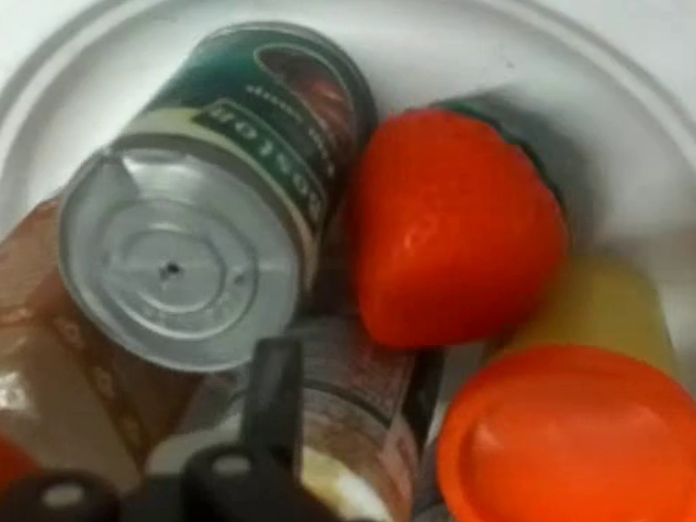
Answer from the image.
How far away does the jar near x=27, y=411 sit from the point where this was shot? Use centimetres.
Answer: Roughly 16 cm.
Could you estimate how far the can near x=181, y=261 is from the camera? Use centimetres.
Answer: Roughly 17 cm.
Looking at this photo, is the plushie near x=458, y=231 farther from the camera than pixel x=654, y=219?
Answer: No.
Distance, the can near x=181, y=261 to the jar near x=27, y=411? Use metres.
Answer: Roughly 0.03 m.
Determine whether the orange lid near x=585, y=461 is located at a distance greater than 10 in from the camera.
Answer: No.
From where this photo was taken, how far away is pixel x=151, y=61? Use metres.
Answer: Roughly 0.22 m.
